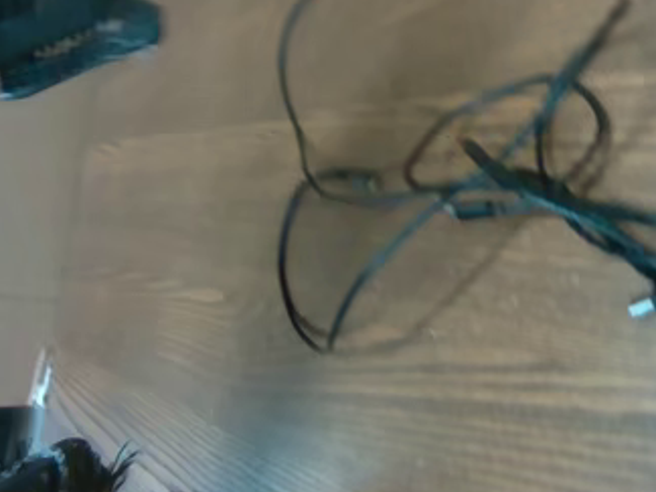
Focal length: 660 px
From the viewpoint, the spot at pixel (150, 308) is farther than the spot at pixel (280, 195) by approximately 17.9 cm.
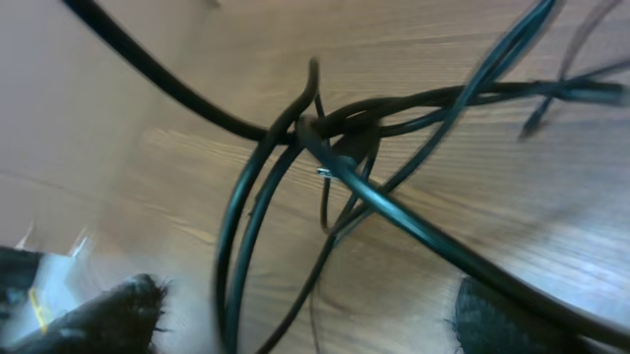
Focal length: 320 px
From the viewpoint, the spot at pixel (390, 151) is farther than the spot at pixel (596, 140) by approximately 11.5 cm.
